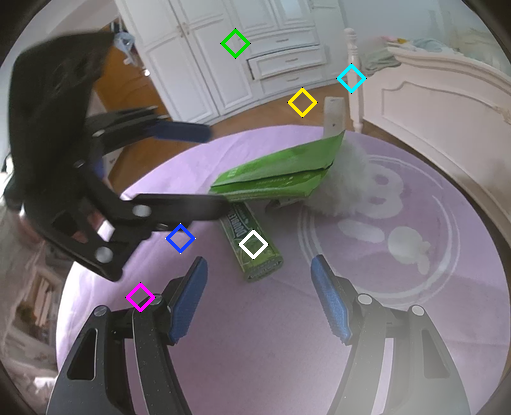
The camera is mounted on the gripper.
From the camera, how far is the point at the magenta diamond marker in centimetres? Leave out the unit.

16.2

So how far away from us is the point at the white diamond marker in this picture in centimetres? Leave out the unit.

14.7

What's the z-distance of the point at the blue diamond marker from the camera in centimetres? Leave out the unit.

19.7

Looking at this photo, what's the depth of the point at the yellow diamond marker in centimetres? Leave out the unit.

166.5

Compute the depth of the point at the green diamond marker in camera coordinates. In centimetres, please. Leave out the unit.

133.2

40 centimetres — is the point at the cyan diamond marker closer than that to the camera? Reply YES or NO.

NO.

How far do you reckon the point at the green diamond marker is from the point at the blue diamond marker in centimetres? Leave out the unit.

197.0

